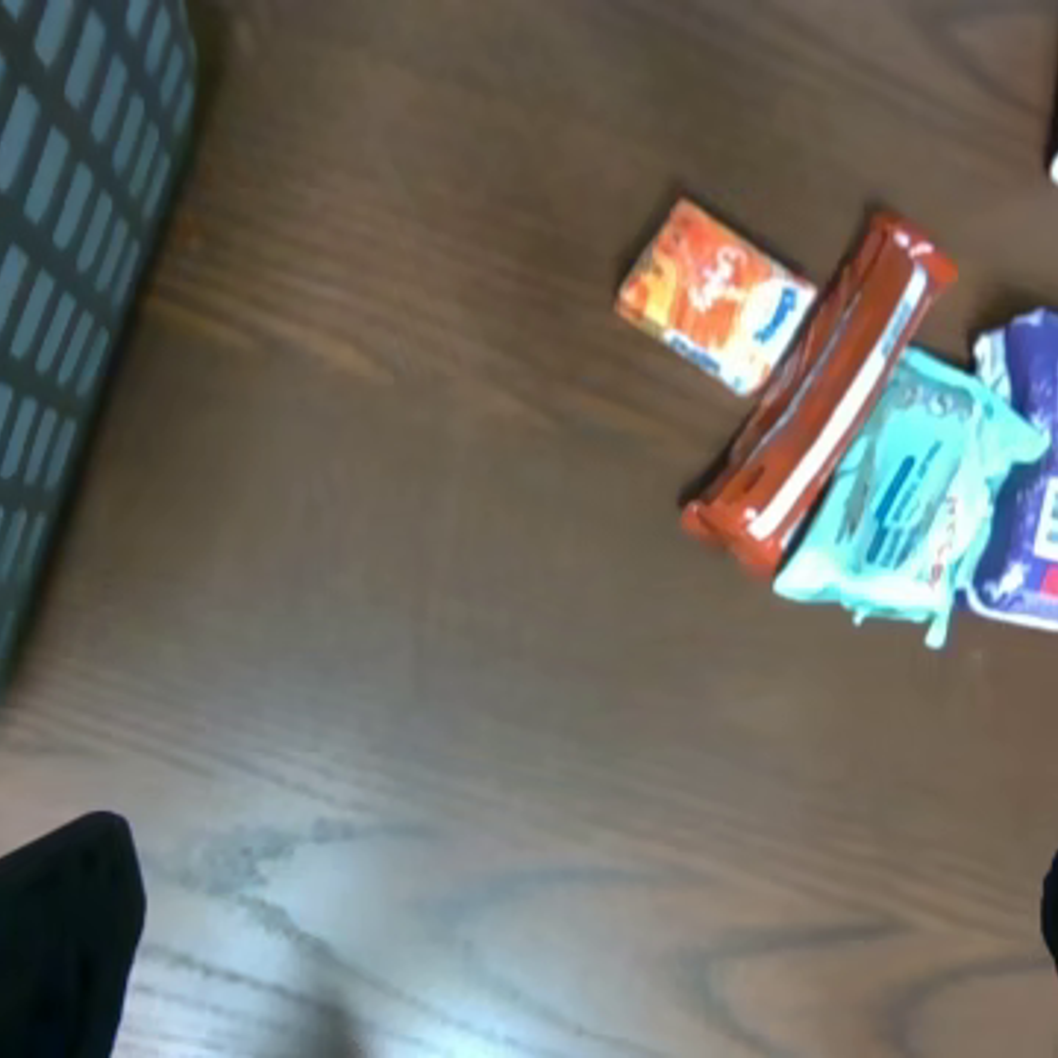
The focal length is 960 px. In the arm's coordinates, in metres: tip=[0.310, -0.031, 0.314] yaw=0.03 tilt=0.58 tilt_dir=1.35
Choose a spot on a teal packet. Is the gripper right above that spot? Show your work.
Teal packet: at (891, 545)
Going straight down, the gripper lands at: (465, 678)
Error right in the picture: about 0.179 m
Error up in the picture: about 0.059 m
Picture right, in the arm's axes = (cos(yaw), sin(yaw)) = (cos(0.03), sin(0.03)) = (1.000, 0.030)
Picture up, in the arm's axes = (-sin(yaw), cos(yaw)) = (-0.030, 1.000)
Move = error right * picture right + error up * picture up = 0.179 * (1.000, 0.030) + 0.059 * (-0.030, 1.000) = (0.177, 0.064) m
Goal = tip + move = (0.310, -0.031) + (0.177, 0.064) = (0.487, 0.033) m
Distance to move = sqrt(0.177^2 + 0.064^2) = 0.188 m
Lined up (within 0.02 m)? 0.188 >= 0.02, so no
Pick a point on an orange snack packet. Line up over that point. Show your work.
Orange snack packet: at (709, 295)
Going straight down, the gripper lands at: (465, 678)
Error right in the picture: about 0.101 m
Error up in the picture: about 0.166 m
Picture right, in the arm's axes = (cos(yaw), sin(yaw)) = (cos(0.03), sin(0.03)) = (1.000, 0.030)
Picture up, in the arm's axes = (-sin(yaw), cos(yaw)) = (-0.030, 1.000)
Move = error right * picture right + error up * picture up = 0.101 * (1.000, 0.030) + 0.166 * (-0.030, 1.000) = (0.096, 0.169) m
Goal = tip + move = (0.310, -0.031) + (0.096, 0.169) = (0.406, 0.138) m
Distance to move = sqrt(0.096^2 + 0.169^2) = 0.194 m
Lined up before moving (within 0.02 m)? 0.194 >= 0.02, so no
